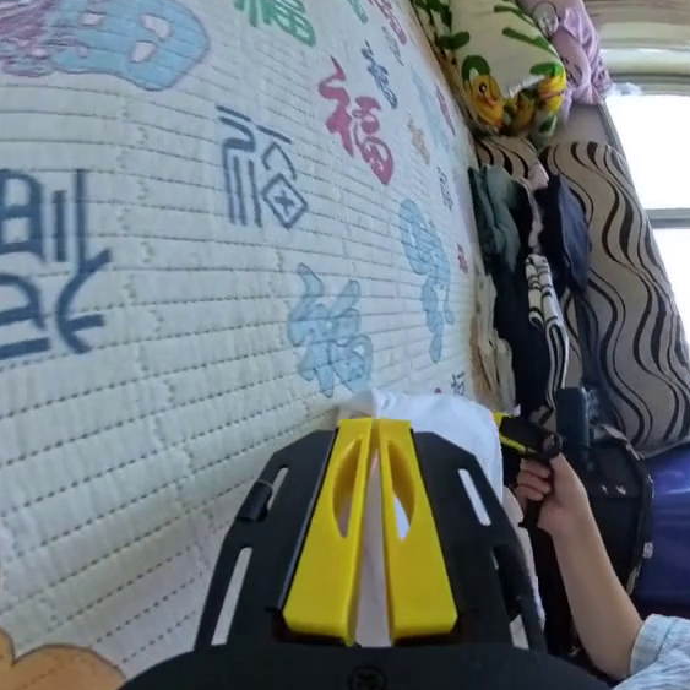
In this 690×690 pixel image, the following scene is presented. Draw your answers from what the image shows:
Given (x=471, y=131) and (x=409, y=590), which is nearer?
(x=409, y=590)

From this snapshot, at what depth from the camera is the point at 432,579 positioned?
0.06 meters

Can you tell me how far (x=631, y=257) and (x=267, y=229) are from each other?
1.27m

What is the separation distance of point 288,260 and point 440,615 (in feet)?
0.70

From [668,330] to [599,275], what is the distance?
1.039 feet

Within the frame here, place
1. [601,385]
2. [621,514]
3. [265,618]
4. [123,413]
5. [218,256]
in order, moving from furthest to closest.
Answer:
[601,385] > [621,514] > [218,256] > [123,413] > [265,618]

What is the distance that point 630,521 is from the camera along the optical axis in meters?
0.61

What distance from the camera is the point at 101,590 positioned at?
98 millimetres

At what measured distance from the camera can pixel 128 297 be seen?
13.7 centimetres

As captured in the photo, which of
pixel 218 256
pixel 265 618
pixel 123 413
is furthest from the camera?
pixel 218 256

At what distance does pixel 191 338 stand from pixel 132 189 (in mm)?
79

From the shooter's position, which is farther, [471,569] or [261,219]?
[261,219]

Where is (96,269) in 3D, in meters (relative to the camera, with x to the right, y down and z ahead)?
(-0.105, -0.036, 0.126)

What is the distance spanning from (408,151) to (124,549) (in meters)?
0.51

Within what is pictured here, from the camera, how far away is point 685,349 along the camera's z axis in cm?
84.6

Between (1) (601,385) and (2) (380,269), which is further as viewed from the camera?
(1) (601,385)

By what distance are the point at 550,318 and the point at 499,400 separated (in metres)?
0.25

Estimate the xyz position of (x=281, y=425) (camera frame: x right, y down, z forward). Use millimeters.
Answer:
(-39, 48, 201)

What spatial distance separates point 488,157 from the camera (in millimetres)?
1099

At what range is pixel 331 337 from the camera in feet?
0.83

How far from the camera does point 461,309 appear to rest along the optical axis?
21.39 inches

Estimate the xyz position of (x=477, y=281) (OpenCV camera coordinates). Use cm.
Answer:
(26.3, -13.5, 66.5)

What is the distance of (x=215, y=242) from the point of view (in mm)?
180
